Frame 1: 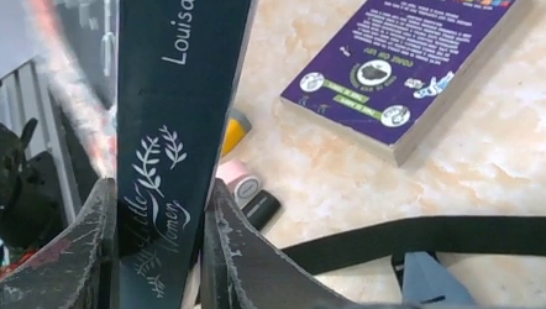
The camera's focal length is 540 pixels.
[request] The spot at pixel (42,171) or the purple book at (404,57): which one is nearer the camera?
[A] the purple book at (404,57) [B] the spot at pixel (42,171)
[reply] [A] the purple book at (404,57)
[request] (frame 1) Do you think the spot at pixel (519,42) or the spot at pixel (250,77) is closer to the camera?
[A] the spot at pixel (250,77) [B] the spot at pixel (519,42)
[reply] [B] the spot at pixel (519,42)
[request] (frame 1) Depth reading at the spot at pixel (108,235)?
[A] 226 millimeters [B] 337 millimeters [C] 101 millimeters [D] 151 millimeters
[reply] [C] 101 millimeters
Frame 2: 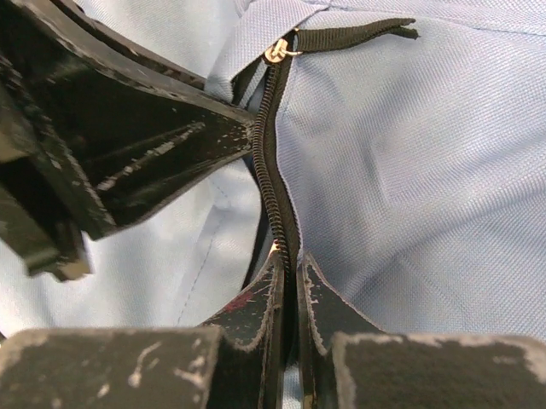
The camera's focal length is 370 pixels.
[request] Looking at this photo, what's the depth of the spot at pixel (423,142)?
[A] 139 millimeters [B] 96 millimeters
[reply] [A] 139 millimeters
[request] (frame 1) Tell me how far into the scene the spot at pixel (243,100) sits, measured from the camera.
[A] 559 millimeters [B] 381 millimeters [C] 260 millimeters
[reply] [A] 559 millimeters
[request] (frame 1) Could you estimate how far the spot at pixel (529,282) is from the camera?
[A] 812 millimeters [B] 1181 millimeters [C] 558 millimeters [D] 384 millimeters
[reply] [D] 384 millimeters
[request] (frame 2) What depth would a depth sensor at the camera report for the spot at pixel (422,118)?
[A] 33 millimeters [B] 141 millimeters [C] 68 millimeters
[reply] [B] 141 millimeters
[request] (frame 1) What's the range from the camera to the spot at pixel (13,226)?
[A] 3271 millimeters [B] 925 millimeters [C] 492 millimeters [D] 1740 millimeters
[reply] [C] 492 millimeters
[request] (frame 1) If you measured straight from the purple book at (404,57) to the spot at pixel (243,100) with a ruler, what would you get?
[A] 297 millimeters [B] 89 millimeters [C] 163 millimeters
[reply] [C] 163 millimeters
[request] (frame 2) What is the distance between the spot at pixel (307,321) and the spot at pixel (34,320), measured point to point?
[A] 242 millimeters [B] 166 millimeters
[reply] [A] 242 millimeters
